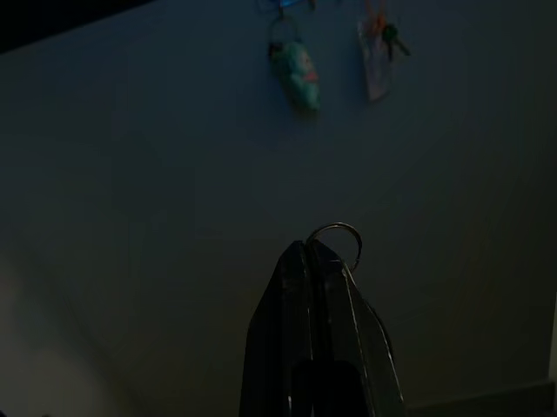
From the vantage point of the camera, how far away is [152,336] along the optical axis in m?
0.746

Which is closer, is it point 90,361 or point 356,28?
point 356,28

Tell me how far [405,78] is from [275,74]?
7.27 inches

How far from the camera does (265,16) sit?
0.460 meters

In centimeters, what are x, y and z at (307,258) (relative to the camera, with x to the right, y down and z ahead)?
(0.7, 1.3, 9.6)

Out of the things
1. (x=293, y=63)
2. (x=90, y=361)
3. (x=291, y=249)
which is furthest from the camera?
(x=90, y=361)

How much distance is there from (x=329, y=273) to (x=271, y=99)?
458mm

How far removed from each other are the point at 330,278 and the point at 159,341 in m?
0.769

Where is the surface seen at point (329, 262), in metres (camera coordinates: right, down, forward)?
(0.012, 0.014, 0.090)

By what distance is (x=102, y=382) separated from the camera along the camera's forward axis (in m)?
0.753

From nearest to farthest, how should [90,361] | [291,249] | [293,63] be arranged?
[291,249], [293,63], [90,361]

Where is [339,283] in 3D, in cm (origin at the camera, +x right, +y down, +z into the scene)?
(1.4, 1.7, 8.2)

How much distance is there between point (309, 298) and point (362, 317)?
0.041ft

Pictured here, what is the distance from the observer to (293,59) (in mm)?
453

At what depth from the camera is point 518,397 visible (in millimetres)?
826

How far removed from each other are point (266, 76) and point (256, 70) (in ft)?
0.053

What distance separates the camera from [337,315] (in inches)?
2.92

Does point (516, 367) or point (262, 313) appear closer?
point (262, 313)

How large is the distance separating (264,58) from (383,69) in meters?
0.167

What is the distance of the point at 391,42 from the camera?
0.476 metres

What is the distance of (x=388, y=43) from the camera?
0.477 meters

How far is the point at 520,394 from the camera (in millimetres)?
824

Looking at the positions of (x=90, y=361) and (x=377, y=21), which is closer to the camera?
(x=377, y=21)
